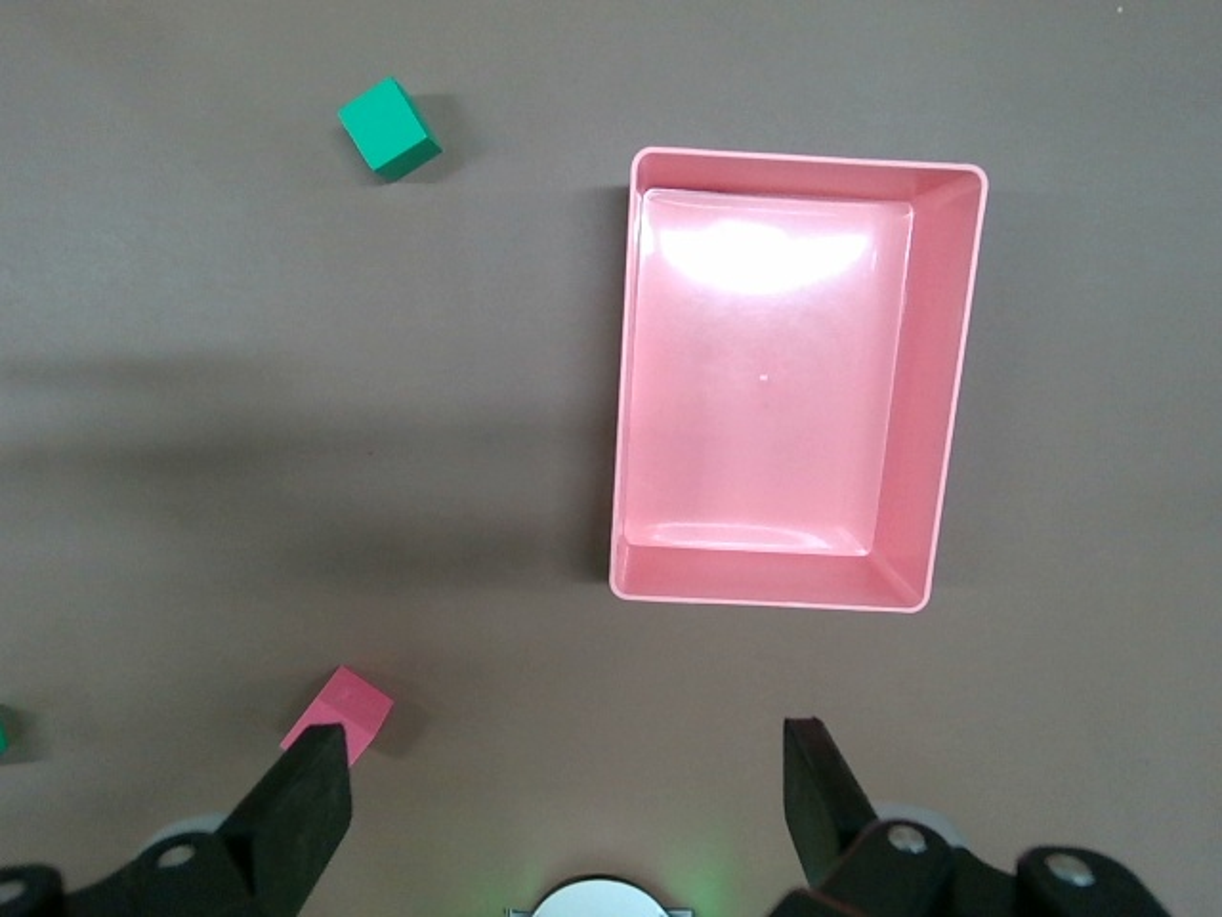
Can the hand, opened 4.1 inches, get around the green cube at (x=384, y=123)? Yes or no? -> Yes.
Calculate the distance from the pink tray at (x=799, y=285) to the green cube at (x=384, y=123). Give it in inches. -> Around 13.4 inches.
